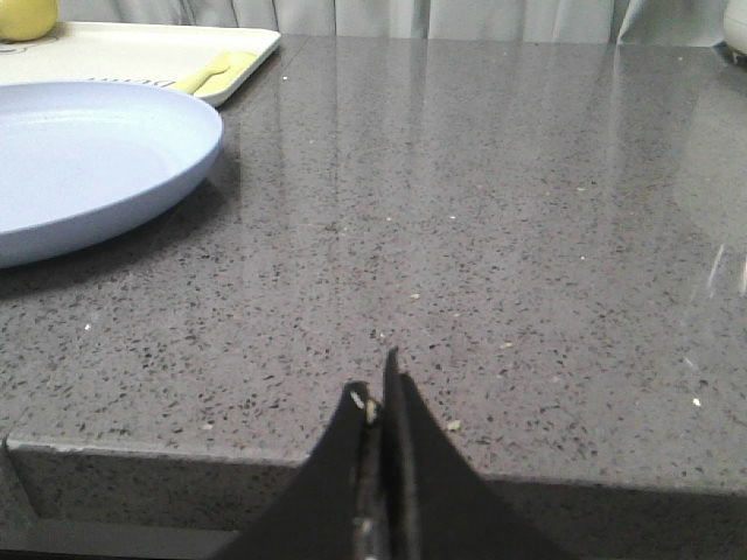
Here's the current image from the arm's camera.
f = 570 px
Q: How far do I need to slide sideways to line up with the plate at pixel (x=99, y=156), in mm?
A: It's 173 mm to the left.
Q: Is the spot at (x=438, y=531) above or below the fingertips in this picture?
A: In the picture, the spot at (x=438, y=531) is below the fingertips.
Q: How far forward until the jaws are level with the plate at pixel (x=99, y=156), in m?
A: It's 0.262 m.
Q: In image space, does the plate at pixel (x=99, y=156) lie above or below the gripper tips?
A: In the picture, the plate at pixel (x=99, y=156) is above the gripper tips.
